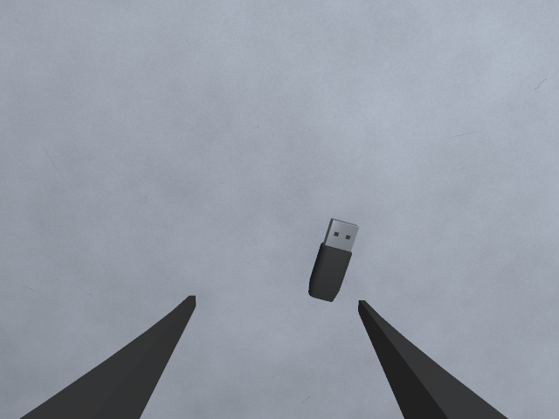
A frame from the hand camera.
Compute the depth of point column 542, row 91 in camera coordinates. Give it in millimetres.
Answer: 104
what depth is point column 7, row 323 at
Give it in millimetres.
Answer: 129
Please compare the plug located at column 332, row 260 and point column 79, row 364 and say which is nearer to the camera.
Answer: plug located at column 332, row 260
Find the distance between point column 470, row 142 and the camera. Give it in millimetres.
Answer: 108
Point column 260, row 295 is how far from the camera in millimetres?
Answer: 123
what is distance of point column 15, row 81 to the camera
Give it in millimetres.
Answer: 108
